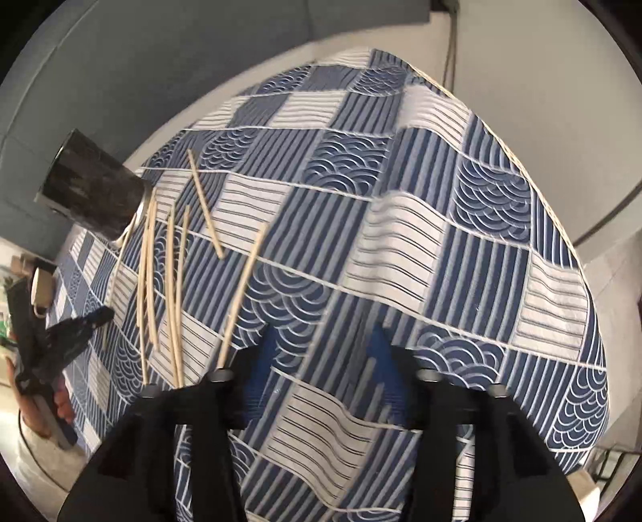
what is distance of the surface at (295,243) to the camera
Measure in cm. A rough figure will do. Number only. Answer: 19
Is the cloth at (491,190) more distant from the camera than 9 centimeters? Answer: yes
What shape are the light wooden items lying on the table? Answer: Long, thin and straight
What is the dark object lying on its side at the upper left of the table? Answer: It is a dark cylindrical cup or holder.
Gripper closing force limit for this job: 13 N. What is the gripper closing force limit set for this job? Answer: The gripper closing force limit is 13 N.
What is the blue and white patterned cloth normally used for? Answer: Covering a table
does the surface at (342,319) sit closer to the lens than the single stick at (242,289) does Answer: yes
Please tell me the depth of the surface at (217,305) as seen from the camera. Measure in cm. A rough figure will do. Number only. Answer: 20
